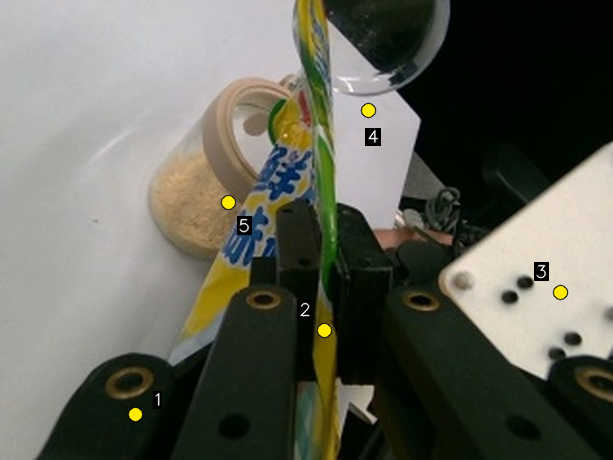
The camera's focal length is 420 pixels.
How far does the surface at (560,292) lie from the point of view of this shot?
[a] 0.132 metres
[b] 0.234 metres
[a] 0.132 metres
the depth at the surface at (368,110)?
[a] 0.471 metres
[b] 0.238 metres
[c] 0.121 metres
[a] 0.471 metres
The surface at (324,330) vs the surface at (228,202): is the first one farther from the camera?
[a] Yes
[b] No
[b] No
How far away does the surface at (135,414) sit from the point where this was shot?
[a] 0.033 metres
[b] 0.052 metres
[b] 0.052 metres
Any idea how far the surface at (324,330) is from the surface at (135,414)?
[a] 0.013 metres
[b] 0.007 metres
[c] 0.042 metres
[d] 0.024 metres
[c] 0.042 metres
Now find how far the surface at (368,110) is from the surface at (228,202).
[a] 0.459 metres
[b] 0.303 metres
[b] 0.303 metres
